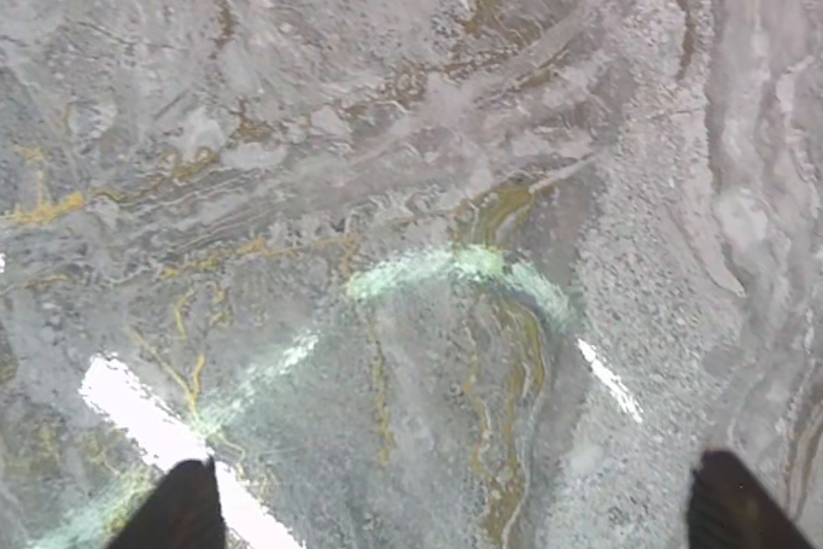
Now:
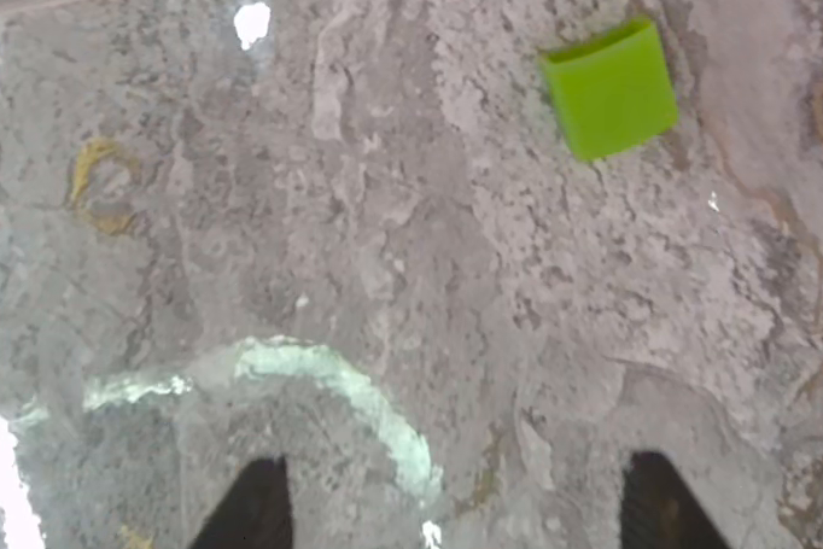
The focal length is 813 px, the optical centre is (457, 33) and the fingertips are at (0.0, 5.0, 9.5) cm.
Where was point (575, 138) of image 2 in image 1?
out of view
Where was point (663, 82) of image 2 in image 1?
out of view
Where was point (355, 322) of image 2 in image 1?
out of view
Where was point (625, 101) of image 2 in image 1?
out of view
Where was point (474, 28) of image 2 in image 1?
out of view
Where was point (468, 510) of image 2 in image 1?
[225, 46]
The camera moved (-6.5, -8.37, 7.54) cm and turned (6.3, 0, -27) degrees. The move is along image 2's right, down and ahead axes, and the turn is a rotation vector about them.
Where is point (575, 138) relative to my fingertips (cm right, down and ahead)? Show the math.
Match in image 1: out of view, so can't triangulate
Depth: about 13.0 cm
Right of the camera = (x - centre x) * depth / focal length = (575 - 457) * 13.0 / 813 = 1.9 cm
Down from the camera = (y - centre y) * depth / focal length = (138 - 33) * 13.0 / 813 = 1.7 cm
Offset = (right, down, depth) - fingertips = (1.9, 1.7, 13.0) - (0.0, 5.0, 9.5) = (1.9, -3.3, 3.5) cm
If I closed now, would that point be between the fingertips? no
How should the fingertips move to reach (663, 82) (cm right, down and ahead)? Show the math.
Match in image 1: out of view, so can't triangulate
Depth: about 13.0 cm
Right of the camera = (x - centre x) * depth / focal length = (663 - 457) * 13.0 / 813 = 3.3 cm
Down from the camera = (y - centre y) * depth / focal length = (82 - 33) * 13.0 / 813 = 0.8 cm
Offset = (right, down, depth) - fingertips = (3.3, 0.8, 13.0) - (0.0, 5.0, 9.5) = (3.3, -4.2, 3.5) cm
If I closed now, would that point be between the fingertips? no
